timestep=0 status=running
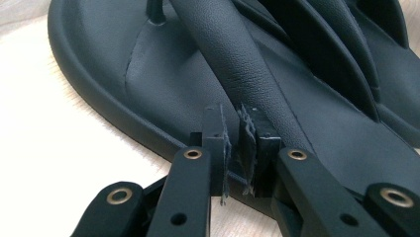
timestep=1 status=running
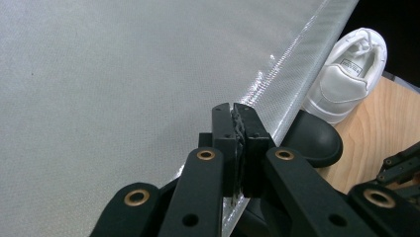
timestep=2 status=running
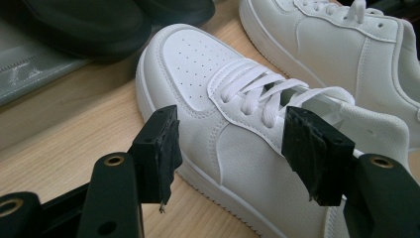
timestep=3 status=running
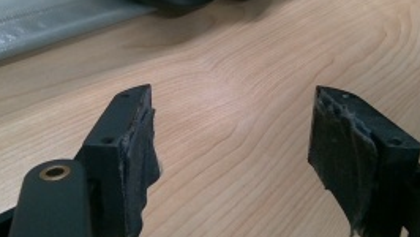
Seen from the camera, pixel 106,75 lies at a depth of 22.9 centimeters.
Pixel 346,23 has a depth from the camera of 39.9 centimeters.
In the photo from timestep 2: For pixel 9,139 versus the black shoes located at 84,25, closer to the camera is pixel 9,139.
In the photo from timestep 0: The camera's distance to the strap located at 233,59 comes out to 8.9 centimeters.
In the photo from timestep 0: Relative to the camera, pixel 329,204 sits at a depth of 5.2 centimeters.
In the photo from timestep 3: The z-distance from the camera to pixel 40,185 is 6.6 centimeters.
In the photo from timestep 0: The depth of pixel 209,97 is 13.0 centimeters.
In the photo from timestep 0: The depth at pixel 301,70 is 17.0 centimeters.
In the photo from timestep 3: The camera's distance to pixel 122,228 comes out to 7.7 centimeters.
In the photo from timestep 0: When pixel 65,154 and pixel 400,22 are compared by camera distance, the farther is pixel 400,22.
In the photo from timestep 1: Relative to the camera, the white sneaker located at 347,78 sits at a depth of 29.0 centimeters.
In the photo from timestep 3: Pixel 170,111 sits 23.4 centimeters from the camera.
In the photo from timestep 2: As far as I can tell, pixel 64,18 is 17.4 centimeters from the camera.
